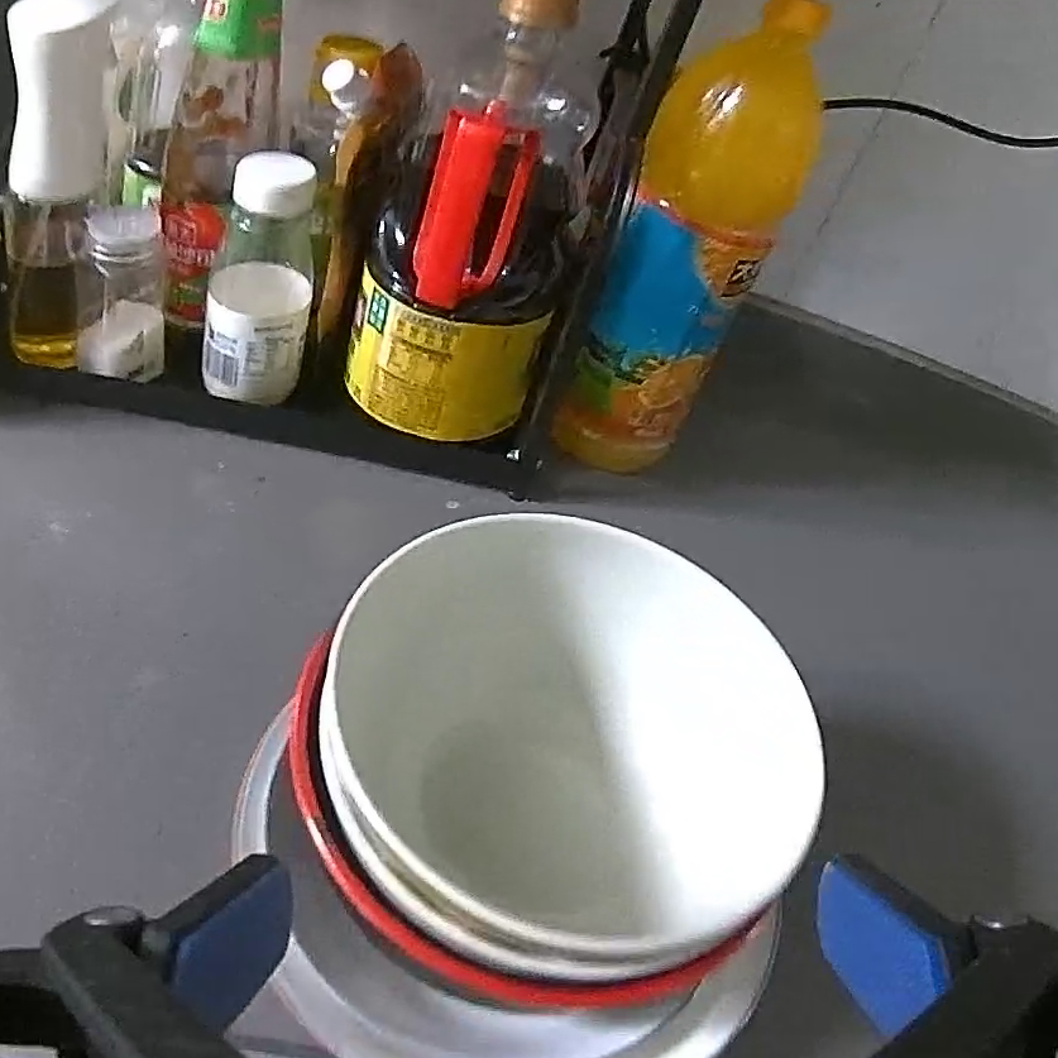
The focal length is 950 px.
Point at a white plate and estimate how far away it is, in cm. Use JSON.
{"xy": [453, 1052], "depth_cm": 30.5}
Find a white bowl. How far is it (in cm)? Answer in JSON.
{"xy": [571, 733], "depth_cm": 35.5}
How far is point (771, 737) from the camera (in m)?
0.31
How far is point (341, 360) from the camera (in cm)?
50.5
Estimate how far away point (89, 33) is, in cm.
32.6
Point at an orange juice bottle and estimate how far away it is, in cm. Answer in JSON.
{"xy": [733, 139], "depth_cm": 38.5}
